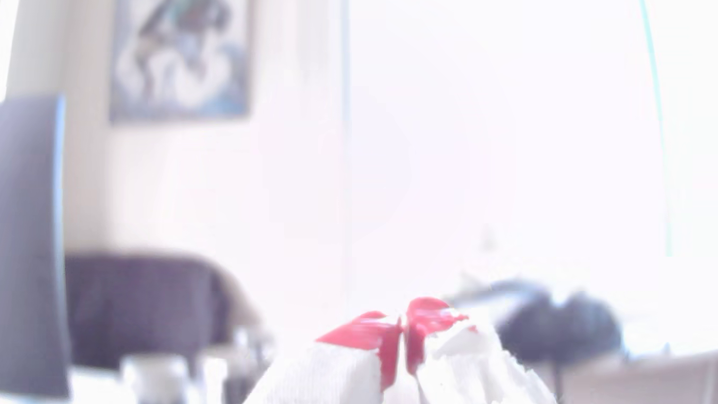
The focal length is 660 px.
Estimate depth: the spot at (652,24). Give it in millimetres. The spot at (652,24) sits about 1078mm away.
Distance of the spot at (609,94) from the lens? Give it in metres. Depth: 1.070m.
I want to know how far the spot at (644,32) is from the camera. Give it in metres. Depth: 1.081m.
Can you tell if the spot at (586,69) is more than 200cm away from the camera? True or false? false
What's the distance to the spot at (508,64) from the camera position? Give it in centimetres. It's roughly 105.9cm from the lens.
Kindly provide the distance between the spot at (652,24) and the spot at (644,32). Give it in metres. That's roughly 0.026m.
